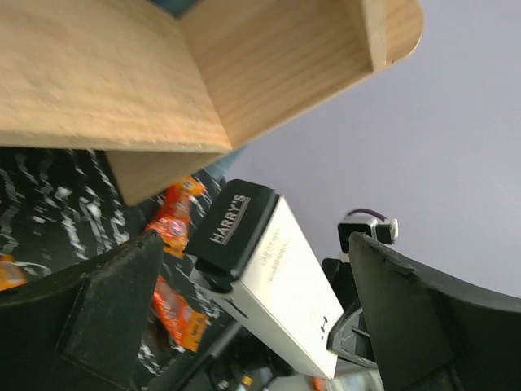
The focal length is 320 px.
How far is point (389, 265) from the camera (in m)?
0.106
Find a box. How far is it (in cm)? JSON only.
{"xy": [257, 266], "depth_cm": 16.0}
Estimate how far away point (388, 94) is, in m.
0.737
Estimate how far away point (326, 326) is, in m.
0.244
